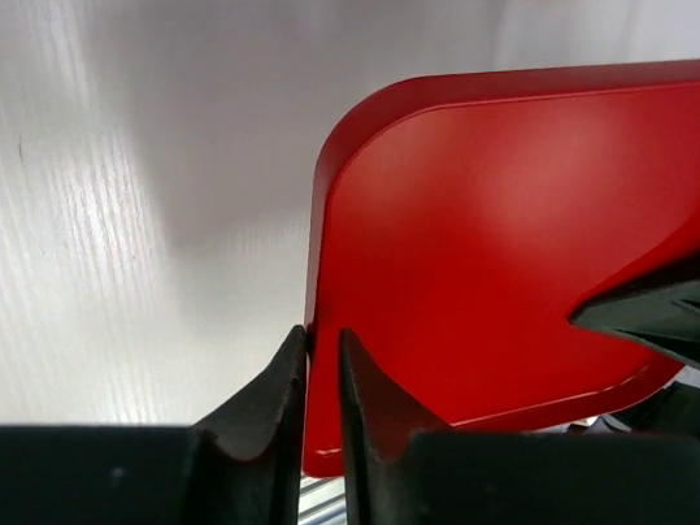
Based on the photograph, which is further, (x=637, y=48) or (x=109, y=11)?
(x=637, y=48)

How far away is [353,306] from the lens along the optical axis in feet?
0.511

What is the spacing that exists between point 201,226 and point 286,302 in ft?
0.265

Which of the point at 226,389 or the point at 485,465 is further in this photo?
the point at 226,389

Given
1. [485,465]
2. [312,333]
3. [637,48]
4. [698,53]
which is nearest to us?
[485,465]

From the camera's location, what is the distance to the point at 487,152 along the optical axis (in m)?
0.130

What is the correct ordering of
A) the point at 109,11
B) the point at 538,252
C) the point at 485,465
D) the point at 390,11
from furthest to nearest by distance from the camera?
the point at 390,11 → the point at 109,11 → the point at 538,252 → the point at 485,465

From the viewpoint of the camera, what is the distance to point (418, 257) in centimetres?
15.0

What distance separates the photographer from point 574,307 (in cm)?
19.6

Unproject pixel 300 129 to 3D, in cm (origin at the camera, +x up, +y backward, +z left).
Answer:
(7.5, -28.7, 2.8)

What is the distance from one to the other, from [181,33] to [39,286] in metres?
0.138

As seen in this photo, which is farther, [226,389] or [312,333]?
[226,389]

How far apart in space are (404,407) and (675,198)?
13.3 centimetres

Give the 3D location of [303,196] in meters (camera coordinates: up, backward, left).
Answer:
(0.039, -0.306, 0.028)

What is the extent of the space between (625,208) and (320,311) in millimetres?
101

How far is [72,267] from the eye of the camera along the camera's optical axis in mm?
246

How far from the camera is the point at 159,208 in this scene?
0.259 m

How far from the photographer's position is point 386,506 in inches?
1.42

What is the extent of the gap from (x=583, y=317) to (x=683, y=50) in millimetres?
408

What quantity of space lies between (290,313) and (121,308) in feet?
0.353

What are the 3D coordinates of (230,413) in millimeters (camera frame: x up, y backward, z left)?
(-24, -81, 19)

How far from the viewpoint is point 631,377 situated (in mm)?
255

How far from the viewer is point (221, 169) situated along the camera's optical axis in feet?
0.887
